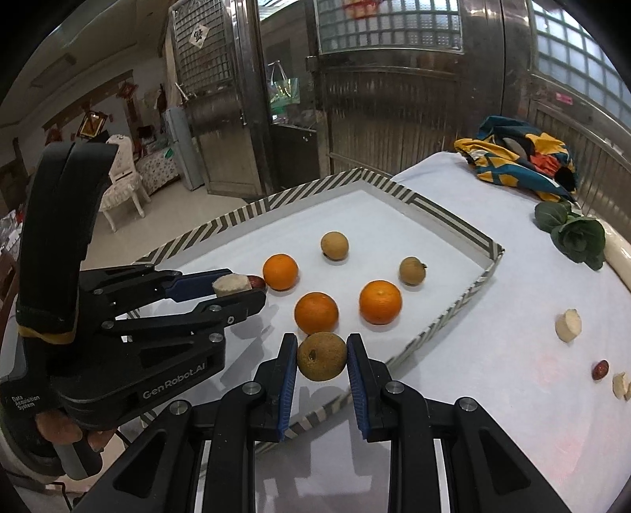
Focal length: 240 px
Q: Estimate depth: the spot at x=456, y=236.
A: 23.4 centimeters
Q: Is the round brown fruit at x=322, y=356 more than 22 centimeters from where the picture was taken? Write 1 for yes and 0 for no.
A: 0
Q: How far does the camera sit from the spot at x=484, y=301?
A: 19.2 centimeters
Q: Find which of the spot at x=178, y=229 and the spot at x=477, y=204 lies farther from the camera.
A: the spot at x=178, y=229
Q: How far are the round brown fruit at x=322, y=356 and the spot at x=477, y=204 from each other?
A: 35.6 centimeters
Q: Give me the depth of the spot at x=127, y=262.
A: 164.1 centimeters
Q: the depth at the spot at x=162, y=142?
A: 286.0 centimeters
